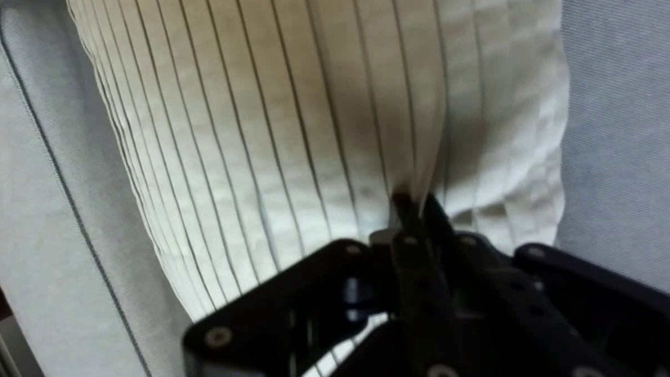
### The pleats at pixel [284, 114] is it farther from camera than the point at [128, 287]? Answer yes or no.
no

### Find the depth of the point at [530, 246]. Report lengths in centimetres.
~12.5 centimetres

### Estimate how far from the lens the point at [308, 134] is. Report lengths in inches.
~6.7 inches

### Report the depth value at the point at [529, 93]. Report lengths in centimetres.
~16.1 centimetres

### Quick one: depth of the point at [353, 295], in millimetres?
~121 millimetres

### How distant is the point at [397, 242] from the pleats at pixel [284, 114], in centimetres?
~7.6 centimetres

